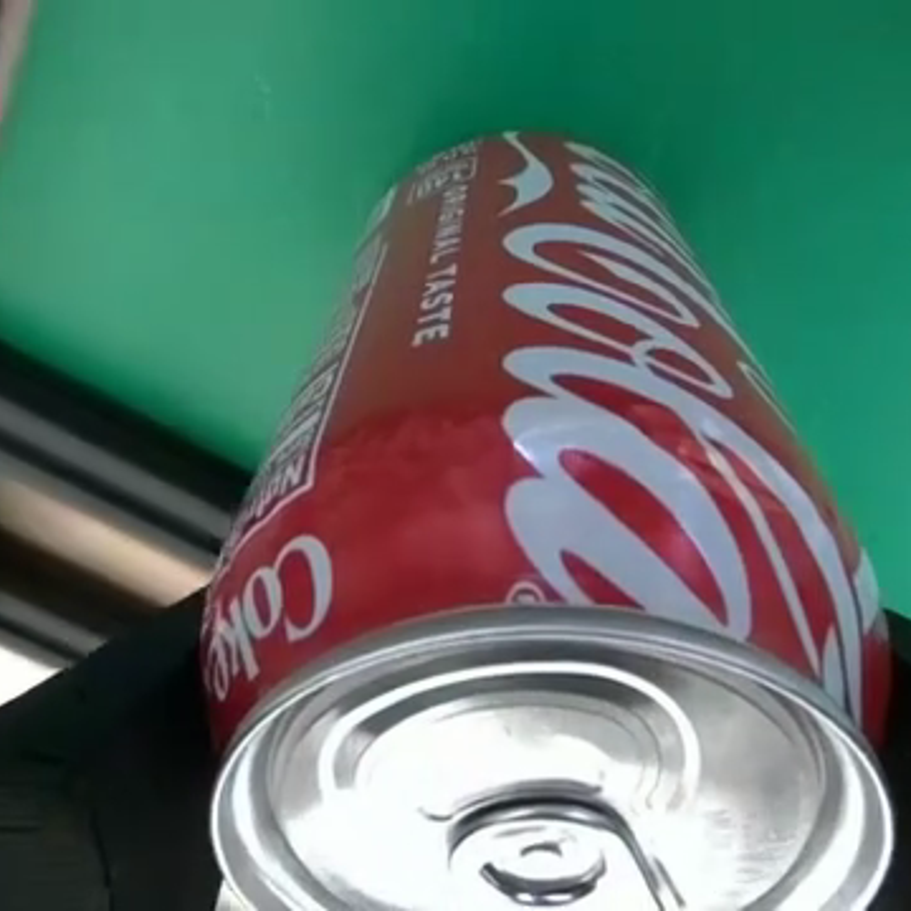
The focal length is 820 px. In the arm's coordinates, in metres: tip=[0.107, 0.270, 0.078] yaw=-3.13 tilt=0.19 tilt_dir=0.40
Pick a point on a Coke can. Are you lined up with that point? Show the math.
Coke can: at (560, 530)
Going straight down, the gripper lands at: (516, 606)
Error right in the image ≈ 0.006 m
Error up in the image ≈ 0.028 m
Image right, in the arm's axes = (cos(yaw), sin(yaw)) = (cos(-3.13), sin(-3.13)) = (-1.000, -0.012)
Image up, in the arm's axes = (-sin(yaw), cos(yaw)) = (0.012, -1.000)
Move = error right × image right + error up × image up = 0.006 × (-1.000, -0.012) + 0.028 × (0.012, -1.000) = (-0.006, -0.028) m
New position = tip + move = (0.107, 0.270) + (-0.006, -0.028) = (0.101, 0.242) m
Length of the move = √((-0.006)² + (-0.028)²) = 0.029 m
Lined up (within 0.02 m)? 0.029 ≥ 0.02, so no
